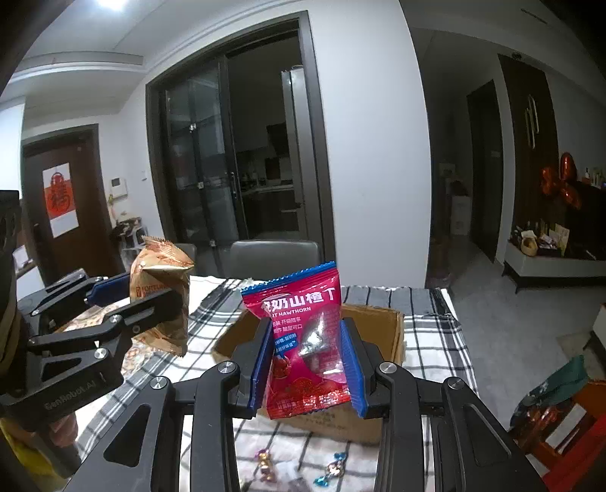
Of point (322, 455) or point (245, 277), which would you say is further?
point (245, 277)

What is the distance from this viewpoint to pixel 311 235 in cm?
168.0

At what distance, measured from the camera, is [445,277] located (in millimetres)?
1500

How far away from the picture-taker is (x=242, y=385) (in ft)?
0.231

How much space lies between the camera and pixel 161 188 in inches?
68.10

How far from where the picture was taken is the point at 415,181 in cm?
115.2

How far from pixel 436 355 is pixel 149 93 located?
98.95 inches

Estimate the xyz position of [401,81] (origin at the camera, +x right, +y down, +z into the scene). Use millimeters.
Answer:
(520, -986, 919)

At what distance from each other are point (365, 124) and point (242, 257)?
0.962m

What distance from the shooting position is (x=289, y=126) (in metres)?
1.460

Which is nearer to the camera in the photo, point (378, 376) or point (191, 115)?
point (378, 376)

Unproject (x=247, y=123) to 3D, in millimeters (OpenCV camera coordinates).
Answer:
(-971, -2243, 3270)

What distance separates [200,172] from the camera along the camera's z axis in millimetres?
1638

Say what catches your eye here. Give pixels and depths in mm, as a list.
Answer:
- checked tablecloth [428,341]: 422 mm
- red hawthorn snack packet [305,341]: 112 mm

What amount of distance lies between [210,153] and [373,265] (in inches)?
56.91

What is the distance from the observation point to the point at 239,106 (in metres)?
3.138

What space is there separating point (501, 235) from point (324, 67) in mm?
2328
